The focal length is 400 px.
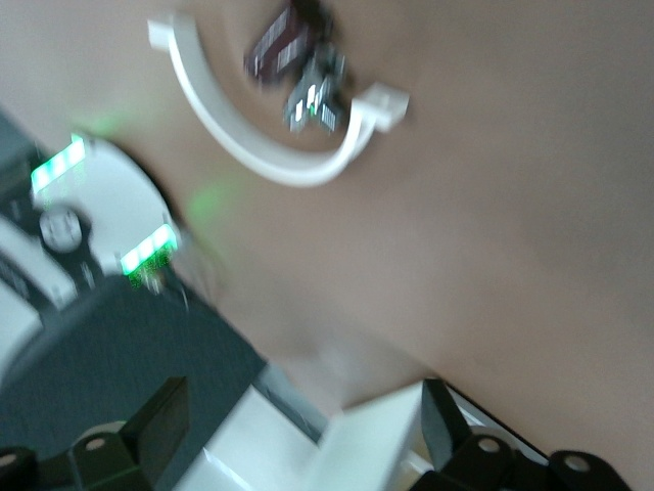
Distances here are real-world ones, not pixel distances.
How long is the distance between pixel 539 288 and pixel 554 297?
0.037ft

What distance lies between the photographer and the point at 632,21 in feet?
0.53

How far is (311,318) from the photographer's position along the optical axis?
1.750ft

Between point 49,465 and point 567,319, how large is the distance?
0.31m

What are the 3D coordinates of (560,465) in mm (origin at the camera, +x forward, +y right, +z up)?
(96, 56, -53)

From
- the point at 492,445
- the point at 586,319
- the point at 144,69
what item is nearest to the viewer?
the point at 492,445

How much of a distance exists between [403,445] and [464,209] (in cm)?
26.4

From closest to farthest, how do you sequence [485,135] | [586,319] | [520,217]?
[485,135] < [520,217] < [586,319]

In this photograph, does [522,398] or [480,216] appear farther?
[522,398]

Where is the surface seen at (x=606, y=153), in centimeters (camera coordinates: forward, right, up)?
(19.8, 13.9, 4.8)

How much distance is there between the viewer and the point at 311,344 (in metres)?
0.60

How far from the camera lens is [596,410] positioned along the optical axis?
34.0cm

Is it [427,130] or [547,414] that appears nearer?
[427,130]

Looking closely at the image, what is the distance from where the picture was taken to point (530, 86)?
0.641 ft

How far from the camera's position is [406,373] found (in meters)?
0.49

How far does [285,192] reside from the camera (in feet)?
1.21

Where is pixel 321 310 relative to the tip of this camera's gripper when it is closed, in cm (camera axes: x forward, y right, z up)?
(33.4, -0.1, -1.4)

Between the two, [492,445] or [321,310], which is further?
[321,310]

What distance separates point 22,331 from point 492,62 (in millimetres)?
503

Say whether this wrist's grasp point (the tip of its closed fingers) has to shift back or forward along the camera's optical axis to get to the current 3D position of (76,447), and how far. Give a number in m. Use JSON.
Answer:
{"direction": "back", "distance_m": 0.060}

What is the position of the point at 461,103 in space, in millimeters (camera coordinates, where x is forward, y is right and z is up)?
(221, 73, 82)

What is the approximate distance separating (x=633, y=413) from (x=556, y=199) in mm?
217

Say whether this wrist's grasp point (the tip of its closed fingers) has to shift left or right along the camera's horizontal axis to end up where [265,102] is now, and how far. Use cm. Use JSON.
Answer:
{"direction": "left", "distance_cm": 4.0}

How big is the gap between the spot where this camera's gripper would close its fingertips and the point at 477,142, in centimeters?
17.2

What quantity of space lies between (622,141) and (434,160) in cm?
9.9

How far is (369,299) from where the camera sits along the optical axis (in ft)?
1.37

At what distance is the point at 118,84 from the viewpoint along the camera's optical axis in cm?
39.6
